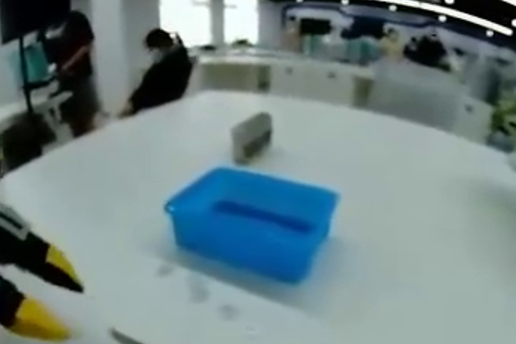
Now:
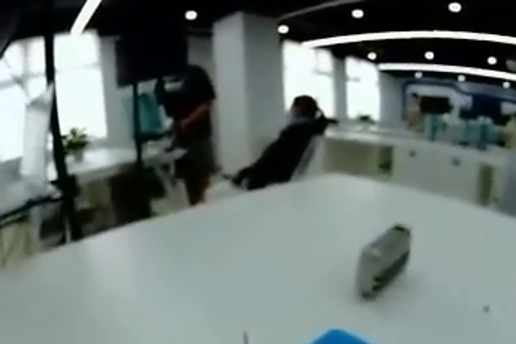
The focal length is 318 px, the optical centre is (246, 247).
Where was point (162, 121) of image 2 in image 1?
[47, 69]
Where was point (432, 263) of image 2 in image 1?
[294, 141]
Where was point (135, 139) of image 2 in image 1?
[23, 90]
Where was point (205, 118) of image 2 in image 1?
[85, 60]
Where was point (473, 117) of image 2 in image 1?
[355, 37]
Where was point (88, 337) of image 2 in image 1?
[43, 225]
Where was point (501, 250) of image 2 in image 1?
[356, 132]
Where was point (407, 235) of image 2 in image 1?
[269, 119]
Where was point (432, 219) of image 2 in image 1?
[297, 115]
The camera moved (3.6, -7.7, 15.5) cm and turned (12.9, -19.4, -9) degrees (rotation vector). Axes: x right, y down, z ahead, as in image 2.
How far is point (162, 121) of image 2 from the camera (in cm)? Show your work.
Same point in image 1: (47, 69)
Lens distortion: too large to triangulate
Depth by eye ≈ 160.9 cm
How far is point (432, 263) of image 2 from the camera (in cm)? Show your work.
Same point in image 1: (294, 141)
Lens distortion: too large to triangulate
Depth by eye ≈ 46.5 cm
